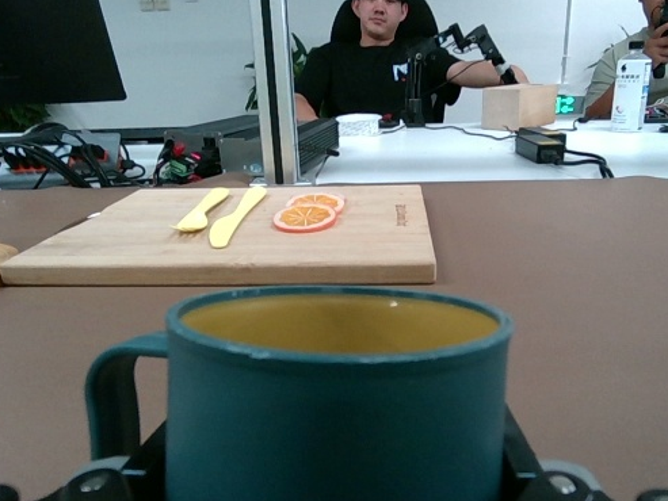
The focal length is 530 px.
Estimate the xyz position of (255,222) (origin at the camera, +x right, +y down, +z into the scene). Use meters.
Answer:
(-0.070, -0.026, 0.485)

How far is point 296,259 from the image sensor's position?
0.393 metres

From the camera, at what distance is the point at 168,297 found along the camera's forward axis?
381mm

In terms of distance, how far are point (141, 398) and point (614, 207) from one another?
480 millimetres

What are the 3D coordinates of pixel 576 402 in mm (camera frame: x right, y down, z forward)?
(115, 72, 241)

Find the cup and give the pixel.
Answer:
(339, 436)

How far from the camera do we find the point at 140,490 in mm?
118

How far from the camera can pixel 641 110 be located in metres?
1.060

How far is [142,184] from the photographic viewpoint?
0.782 m

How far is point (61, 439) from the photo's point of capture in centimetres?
24.5

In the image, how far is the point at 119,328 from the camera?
341 millimetres

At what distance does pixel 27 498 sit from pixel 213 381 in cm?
17.0

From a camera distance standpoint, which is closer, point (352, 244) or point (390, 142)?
point (352, 244)

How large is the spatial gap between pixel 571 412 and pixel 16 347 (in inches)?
12.26

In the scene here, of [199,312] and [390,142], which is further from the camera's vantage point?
[390,142]

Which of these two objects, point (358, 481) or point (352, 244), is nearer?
point (358, 481)

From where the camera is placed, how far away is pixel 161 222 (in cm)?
50.0
